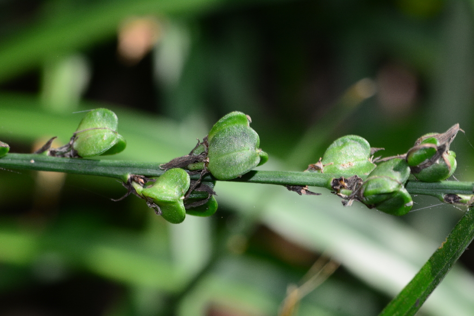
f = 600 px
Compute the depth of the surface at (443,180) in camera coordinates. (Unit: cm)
7.5 cm
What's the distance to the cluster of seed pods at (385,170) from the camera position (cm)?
7.2 cm
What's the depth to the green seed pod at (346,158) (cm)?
7.8 cm
